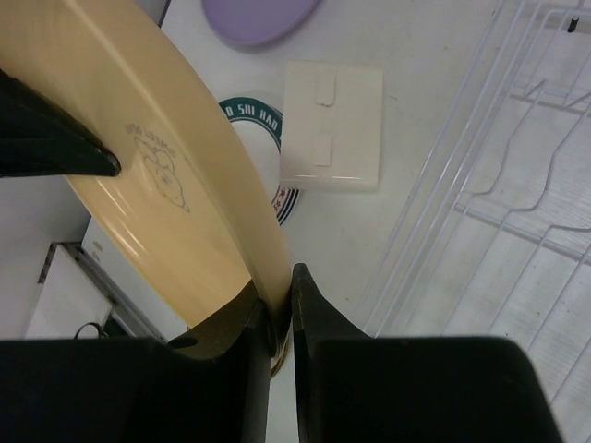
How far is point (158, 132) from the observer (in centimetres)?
15.6

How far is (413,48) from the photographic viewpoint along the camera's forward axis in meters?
0.364

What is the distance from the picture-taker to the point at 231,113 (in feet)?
1.483

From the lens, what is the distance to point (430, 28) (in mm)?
356

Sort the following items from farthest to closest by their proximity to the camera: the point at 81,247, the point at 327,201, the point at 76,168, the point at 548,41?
the point at 81,247, the point at 327,201, the point at 548,41, the point at 76,168

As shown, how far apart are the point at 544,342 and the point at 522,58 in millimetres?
246

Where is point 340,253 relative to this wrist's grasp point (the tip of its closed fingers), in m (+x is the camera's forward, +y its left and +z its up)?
(0.248, -0.052, -0.012)

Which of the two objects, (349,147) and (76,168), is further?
(349,147)

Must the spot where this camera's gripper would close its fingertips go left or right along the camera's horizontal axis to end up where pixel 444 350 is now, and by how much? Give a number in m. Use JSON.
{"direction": "right", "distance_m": 0.019}

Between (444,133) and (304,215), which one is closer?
(444,133)

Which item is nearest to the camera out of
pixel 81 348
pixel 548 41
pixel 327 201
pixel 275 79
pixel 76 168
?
pixel 81 348

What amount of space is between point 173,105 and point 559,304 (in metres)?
0.339

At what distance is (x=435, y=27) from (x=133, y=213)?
32.8cm

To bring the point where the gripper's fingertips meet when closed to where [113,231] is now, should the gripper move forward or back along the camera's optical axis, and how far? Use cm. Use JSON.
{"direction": "forward", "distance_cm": 8.3}

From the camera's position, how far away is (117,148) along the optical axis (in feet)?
0.646

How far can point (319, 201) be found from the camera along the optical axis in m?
0.411

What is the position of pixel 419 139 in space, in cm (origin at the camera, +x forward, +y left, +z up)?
(35.9, -12.1, 8.3)

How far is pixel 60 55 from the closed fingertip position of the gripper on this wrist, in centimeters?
13.2

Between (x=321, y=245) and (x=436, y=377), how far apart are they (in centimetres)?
37.7

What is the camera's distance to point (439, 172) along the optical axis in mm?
349

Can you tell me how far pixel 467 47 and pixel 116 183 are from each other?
12.87 inches

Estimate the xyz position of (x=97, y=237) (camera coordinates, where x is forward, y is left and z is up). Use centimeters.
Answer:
(62.0, 34.2, -2.3)

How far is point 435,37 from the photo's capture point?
0.354 metres

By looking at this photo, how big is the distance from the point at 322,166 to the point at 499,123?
0.163m

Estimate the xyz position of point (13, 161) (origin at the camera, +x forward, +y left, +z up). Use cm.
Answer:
(21.0, 16.6, 3.7)

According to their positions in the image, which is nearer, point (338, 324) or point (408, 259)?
point (338, 324)

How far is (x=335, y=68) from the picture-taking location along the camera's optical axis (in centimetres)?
35.0
